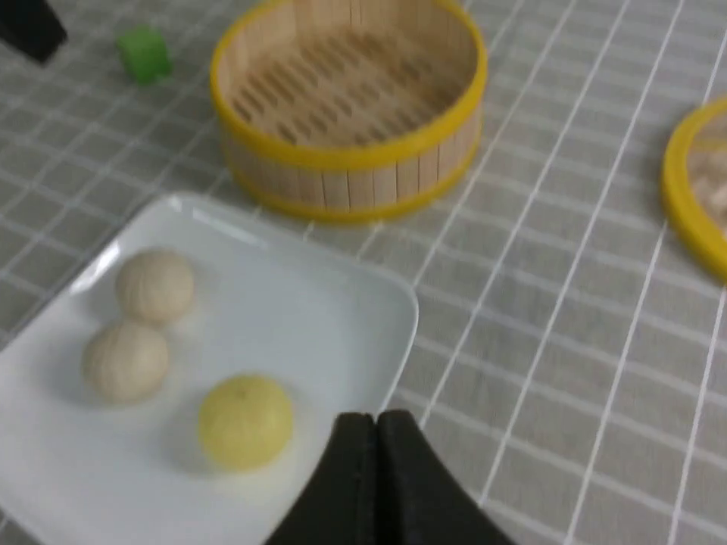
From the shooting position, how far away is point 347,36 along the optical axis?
25.23 inches

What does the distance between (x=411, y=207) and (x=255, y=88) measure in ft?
0.574

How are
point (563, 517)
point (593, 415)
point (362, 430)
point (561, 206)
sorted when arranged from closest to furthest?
point (362, 430) → point (563, 517) → point (593, 415) → point (561, 206)

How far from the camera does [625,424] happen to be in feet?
1.370

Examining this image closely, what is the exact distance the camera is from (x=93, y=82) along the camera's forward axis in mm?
701

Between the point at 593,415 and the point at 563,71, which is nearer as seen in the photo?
the point at 593,415

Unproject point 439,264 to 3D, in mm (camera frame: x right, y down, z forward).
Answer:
(56, -6, 509)

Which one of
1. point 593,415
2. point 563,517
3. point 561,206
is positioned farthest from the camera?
point 561,206

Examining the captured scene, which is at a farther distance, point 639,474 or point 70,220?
point 70,220

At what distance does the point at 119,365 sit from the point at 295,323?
0.391 ft

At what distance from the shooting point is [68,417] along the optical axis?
1.410ft

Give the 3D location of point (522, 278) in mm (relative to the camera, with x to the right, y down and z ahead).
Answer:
(114, 4, 496)

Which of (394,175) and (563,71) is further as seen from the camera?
(563,71)

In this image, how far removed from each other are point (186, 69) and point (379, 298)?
37.7 centimetres

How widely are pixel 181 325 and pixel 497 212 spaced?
25.5 cm

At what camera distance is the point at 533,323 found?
0.470 meters

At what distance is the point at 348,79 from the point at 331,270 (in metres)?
0.209

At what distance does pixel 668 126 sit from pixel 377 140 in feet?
0.816

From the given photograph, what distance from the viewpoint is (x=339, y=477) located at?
0.299 feet

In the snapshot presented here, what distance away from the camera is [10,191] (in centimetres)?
60.0

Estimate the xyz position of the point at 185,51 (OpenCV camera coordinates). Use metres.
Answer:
(-0.186, -0.230, 0.719)

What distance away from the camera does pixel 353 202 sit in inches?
20.55

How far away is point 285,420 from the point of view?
39.1 cm
